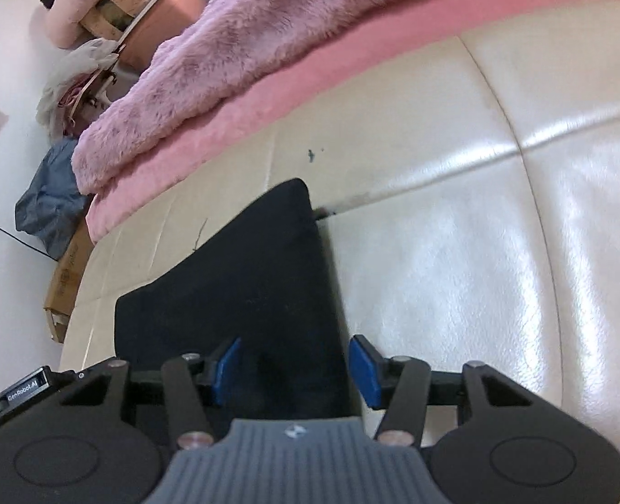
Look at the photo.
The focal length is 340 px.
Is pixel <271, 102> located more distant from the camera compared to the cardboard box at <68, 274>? No
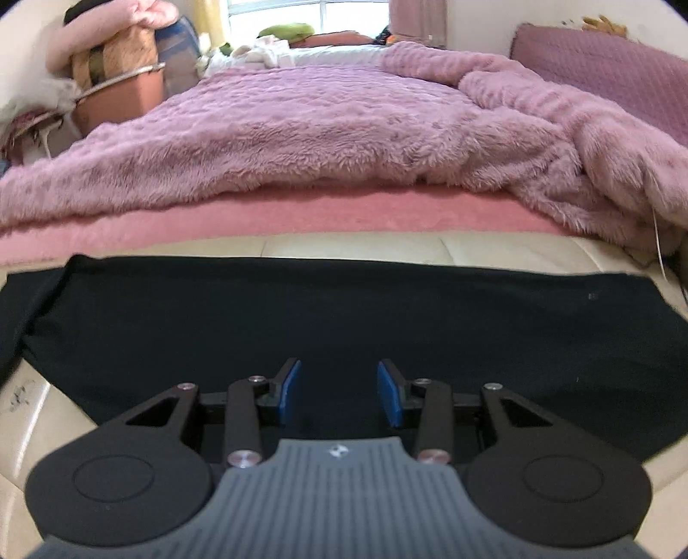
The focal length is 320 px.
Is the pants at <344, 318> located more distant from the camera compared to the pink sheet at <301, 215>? No
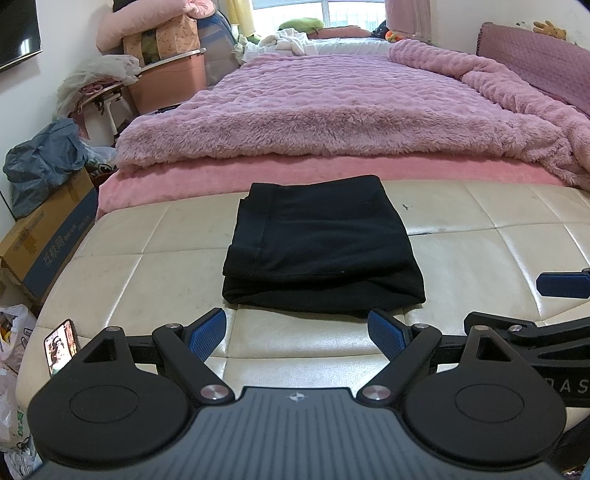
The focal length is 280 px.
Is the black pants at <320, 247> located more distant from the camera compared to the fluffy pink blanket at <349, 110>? No
